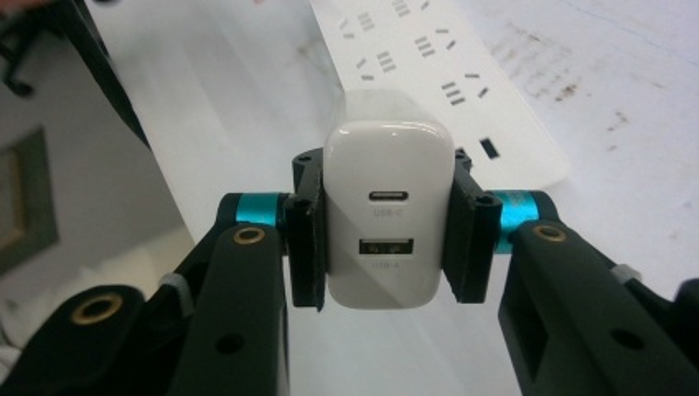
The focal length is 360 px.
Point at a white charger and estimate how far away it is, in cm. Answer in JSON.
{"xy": [389, 146], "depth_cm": 8.5}
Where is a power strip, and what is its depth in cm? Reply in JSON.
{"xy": [406, 47], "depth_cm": 22.3}
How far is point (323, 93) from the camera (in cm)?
26.2
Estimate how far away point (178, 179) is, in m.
0.258
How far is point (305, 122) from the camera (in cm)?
25.3
